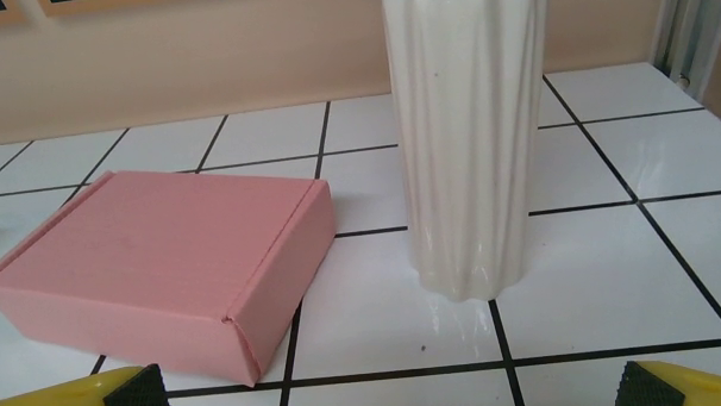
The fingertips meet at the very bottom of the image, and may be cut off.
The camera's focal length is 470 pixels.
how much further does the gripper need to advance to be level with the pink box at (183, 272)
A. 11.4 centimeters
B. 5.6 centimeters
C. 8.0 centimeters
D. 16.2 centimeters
A

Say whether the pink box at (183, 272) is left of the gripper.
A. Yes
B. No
A

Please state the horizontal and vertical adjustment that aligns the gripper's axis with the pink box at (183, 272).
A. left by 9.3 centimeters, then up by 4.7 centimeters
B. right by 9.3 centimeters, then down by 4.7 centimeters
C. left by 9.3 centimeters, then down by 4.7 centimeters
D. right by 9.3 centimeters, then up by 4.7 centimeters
C

